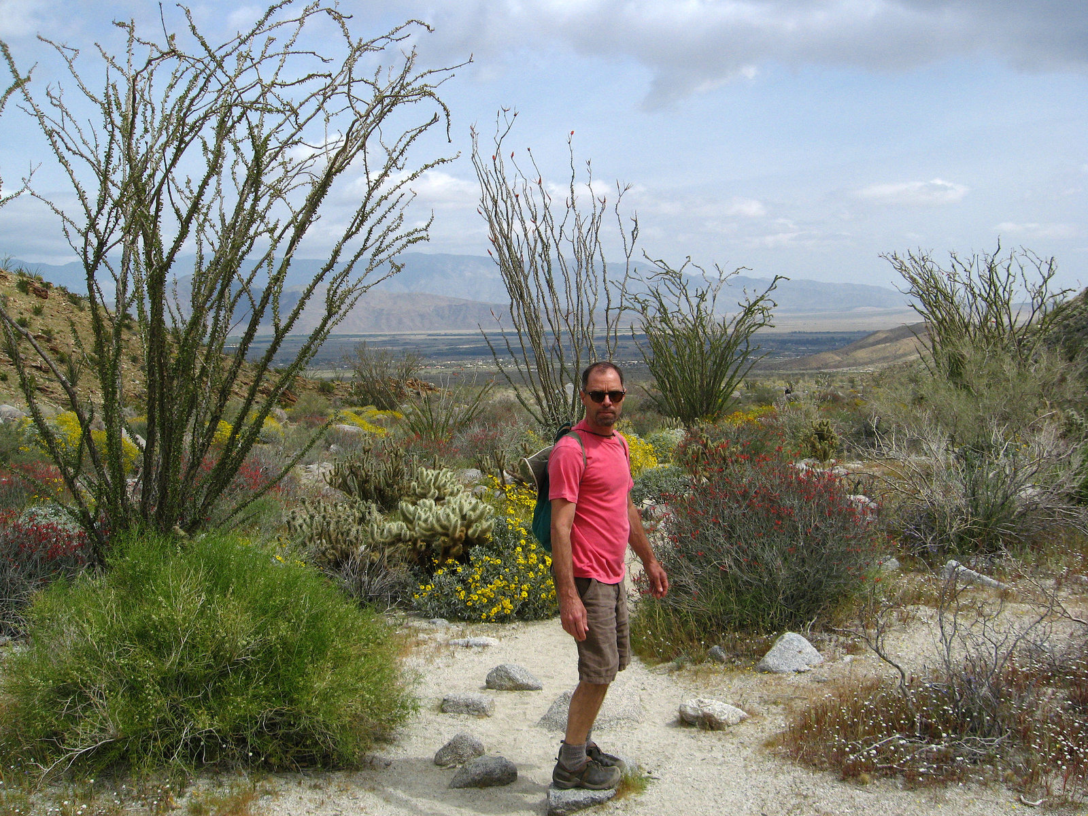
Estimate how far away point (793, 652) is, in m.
4.492
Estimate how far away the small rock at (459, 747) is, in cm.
359.8
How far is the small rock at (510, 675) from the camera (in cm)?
453.9
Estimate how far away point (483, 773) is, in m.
3.385
